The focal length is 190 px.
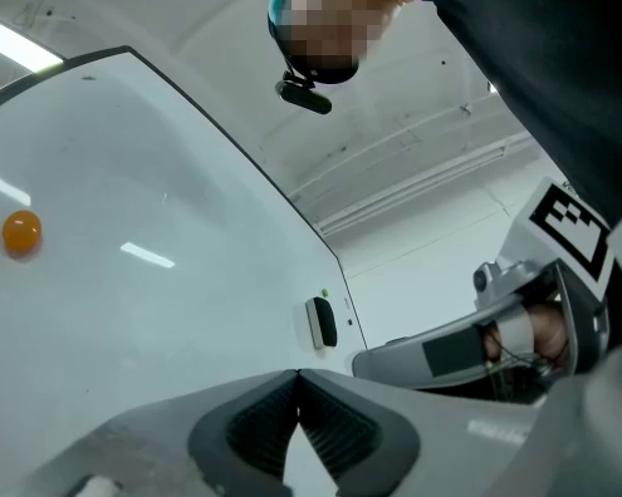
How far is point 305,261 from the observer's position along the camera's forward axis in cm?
57.2

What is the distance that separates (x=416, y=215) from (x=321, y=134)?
1826mm

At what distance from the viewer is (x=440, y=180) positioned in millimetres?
2308

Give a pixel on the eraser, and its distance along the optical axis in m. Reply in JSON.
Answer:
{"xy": [319, 320], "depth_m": 0.392}

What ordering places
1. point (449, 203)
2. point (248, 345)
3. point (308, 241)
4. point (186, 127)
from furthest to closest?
point (449, 203) > point (308, 241) > point (186, 127) > point (248, 345)

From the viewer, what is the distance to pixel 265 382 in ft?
0.257

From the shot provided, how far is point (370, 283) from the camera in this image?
8.711 feet

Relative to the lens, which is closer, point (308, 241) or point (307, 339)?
point (307, 339)

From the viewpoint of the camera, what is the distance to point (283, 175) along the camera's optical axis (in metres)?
2.952

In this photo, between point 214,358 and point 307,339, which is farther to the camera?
point 307,339

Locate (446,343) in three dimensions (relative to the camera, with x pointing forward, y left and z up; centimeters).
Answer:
(7.6, -6.7, -4.4)

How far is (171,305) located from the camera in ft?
0.466

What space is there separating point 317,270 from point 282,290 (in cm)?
30.0

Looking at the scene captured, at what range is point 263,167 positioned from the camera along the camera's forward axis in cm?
276.1

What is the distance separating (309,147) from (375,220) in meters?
1.492

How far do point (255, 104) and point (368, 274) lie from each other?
272.7 centimetres

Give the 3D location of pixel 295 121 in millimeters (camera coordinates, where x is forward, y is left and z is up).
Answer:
(2345, 169, 1733)

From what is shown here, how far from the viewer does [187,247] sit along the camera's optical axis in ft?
0.629
